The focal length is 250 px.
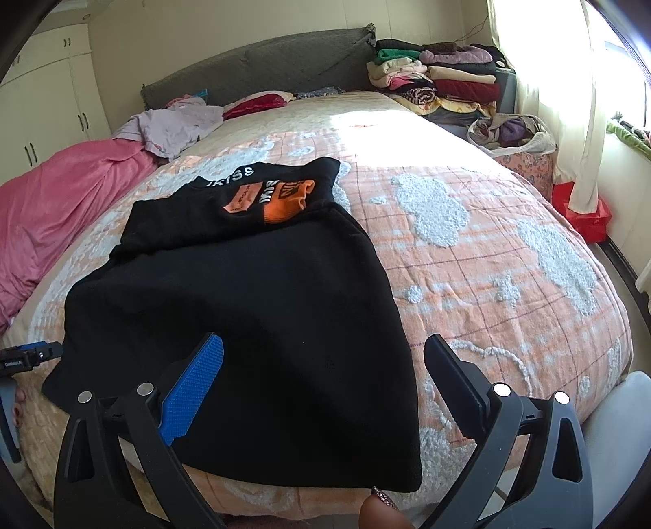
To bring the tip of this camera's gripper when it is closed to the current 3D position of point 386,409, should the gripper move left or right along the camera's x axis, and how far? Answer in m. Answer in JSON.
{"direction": "right", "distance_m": 0.036}

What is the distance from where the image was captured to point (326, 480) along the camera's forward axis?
10.9 centimetres

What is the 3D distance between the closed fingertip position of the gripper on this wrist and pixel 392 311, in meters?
0.06

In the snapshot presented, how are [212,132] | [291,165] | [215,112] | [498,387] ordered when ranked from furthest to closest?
[215,112] → [212,132] → [291,165] → [498,387]

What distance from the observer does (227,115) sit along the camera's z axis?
137.4 cm

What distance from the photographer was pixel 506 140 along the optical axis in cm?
94.1

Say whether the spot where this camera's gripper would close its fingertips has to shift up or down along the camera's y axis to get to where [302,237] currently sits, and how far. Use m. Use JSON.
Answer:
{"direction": "up", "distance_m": 0.066}

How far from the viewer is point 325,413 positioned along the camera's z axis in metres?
0.13

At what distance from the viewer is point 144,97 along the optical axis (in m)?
1.49

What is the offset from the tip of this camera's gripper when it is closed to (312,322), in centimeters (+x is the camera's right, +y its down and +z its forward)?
(-0.9, 0.2, 4.1)

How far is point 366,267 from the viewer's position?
20.0 centimetres

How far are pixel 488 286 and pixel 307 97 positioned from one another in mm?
1832

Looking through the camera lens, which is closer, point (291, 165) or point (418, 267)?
point (418, 267)

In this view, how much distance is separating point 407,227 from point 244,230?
179 millimetres

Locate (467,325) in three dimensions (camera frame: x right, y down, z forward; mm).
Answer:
(109, 45, 163)

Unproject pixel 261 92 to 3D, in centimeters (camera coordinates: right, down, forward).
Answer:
(-43.6, -121.2, 139.7)

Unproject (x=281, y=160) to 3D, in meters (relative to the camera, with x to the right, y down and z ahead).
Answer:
(-0.087, -0.220, 0.481)

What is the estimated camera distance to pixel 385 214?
26.9 cm

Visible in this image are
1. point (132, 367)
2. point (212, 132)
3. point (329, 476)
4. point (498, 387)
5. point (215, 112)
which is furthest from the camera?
point (215, 112)

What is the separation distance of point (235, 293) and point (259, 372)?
0.225 ft

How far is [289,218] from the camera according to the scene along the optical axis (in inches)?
10.94

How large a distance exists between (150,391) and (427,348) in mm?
113

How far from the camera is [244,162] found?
511mm

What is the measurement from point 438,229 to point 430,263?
5.3cm

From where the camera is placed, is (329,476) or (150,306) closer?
(329,476)

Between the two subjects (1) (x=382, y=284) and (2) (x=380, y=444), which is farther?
(1) (x=382, y=284)

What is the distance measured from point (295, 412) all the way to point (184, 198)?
1.226 feet
